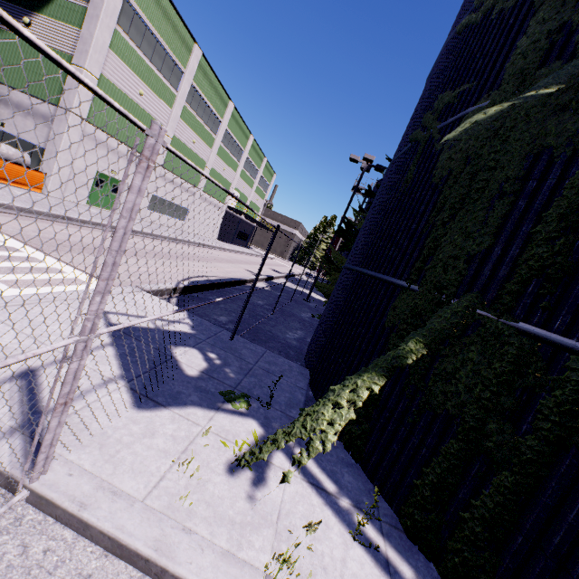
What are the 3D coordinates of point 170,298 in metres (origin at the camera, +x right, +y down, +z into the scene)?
(-3.95, 0.32, 9.60)

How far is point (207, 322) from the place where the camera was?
25.0ft

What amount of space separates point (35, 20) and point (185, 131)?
11.3 metres

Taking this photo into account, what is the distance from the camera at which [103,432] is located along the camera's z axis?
123 inches

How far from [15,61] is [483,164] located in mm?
26118

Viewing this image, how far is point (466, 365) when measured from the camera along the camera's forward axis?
137 inches

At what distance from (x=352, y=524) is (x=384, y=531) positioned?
1.42 feet

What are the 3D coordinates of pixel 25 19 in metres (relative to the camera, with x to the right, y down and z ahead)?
(-15.26, -15.62, 16.75)

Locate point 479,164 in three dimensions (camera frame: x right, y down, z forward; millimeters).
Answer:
(2762, -1817, 4199)

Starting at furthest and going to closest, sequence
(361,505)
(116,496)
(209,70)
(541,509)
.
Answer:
(209,70), (361,505), (541,509), (116,496)

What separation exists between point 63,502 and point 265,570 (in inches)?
67.2

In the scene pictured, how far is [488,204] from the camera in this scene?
3818 mm

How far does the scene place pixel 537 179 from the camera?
3500 millimetres

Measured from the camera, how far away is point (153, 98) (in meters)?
21.9

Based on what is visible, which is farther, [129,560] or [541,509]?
[541,509]

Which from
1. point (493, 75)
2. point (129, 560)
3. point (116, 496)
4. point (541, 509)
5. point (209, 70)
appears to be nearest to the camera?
point (129, 560)

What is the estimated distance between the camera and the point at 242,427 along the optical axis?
4.15m

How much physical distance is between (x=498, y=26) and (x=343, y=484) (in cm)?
779

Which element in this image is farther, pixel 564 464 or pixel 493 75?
pixel 493 75

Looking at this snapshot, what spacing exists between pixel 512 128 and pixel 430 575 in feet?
18.0

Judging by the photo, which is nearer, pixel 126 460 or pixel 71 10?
pixel 126 460

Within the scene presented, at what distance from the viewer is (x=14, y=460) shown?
2467mm

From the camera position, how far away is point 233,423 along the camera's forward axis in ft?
13.6
